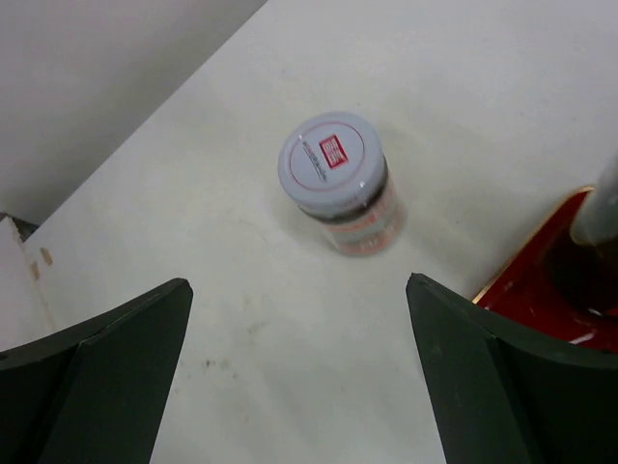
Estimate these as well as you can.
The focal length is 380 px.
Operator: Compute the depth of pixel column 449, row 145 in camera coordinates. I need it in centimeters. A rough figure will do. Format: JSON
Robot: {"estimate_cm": 29}
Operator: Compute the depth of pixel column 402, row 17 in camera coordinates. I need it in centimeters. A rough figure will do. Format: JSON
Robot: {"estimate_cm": 36}
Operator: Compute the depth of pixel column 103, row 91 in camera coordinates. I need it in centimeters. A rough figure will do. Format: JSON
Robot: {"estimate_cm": 45}
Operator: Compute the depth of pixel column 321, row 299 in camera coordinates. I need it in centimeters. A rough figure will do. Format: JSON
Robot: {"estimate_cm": 29}
